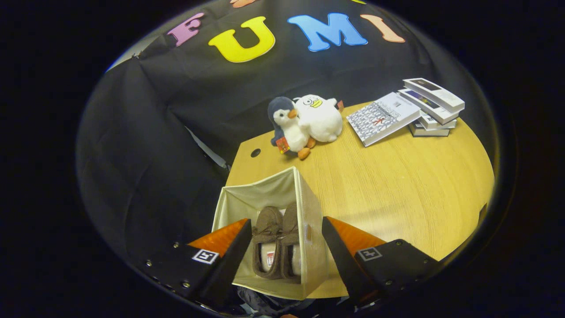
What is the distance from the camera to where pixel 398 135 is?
0.376 meters

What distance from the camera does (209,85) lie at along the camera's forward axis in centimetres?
59.3

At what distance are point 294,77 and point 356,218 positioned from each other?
0.731 metres

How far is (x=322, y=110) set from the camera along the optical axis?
1.427ft

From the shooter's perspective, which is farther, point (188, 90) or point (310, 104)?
point (188, 90)

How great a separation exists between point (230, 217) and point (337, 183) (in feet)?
0.983

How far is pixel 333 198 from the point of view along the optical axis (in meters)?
0.369

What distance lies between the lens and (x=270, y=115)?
429mm

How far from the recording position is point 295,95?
68.1cm

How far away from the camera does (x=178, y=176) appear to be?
65.6 cm

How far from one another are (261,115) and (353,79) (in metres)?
0.565

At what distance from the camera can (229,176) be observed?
65.6cm

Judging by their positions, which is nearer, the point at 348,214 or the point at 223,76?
the point at 348,214

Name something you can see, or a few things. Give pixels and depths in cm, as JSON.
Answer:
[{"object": "cream fabric box", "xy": [265, 198], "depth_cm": 33.9}, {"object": "table", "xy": [397, 176], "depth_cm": 30.9}]

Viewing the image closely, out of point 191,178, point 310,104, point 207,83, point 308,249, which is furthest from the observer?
point 191,178

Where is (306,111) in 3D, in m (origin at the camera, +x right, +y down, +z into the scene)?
(0.067, -0.198, 0.445)

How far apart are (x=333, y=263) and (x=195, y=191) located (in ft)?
2.715

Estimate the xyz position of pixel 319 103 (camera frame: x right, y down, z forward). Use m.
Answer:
(0.110, -0.237, 0.442)
